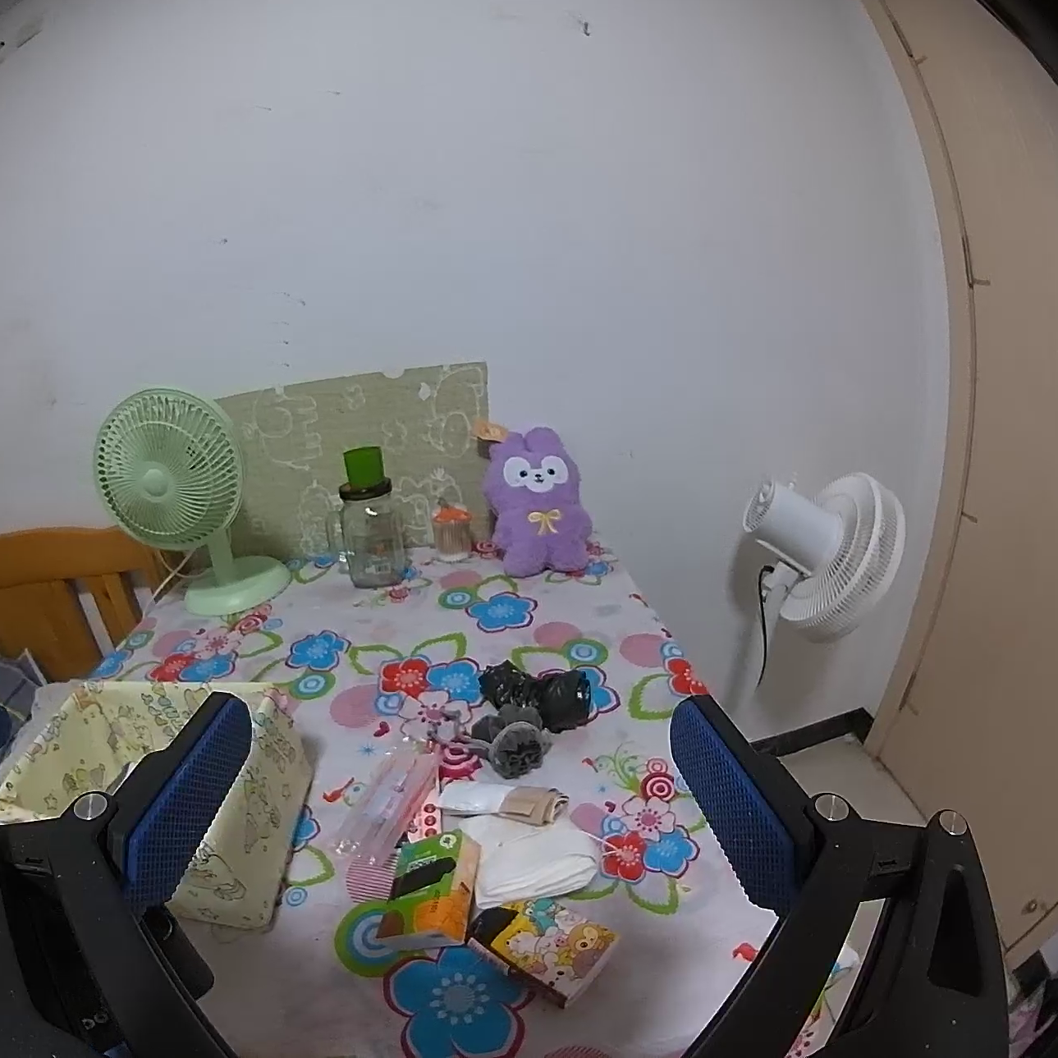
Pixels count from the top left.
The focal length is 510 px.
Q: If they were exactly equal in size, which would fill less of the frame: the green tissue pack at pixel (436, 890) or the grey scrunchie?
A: The grey scrunchie.
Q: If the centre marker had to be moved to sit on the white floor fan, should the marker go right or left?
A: Right.
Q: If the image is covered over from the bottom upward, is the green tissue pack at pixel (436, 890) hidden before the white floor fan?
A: Yes.
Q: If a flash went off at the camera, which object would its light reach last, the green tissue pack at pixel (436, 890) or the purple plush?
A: The purple plush.
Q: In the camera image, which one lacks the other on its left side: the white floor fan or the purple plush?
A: The purple plush.
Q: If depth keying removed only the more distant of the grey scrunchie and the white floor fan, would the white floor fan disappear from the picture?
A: Yes.
